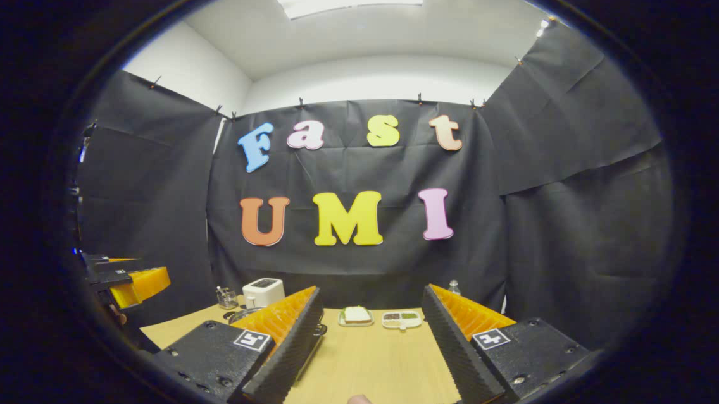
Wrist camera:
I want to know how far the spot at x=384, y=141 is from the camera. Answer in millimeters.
1163 mm or so.

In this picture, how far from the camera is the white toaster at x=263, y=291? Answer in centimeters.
The depth is 70.4 cm.

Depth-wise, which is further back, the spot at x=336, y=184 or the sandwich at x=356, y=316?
The spot at x=336, y=184, by depth.

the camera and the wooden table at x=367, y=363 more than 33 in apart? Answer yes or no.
No.

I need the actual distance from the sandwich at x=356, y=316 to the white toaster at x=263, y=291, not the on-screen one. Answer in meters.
approx 0.406 m

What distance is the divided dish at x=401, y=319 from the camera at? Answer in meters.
Approximately 0.704 m.

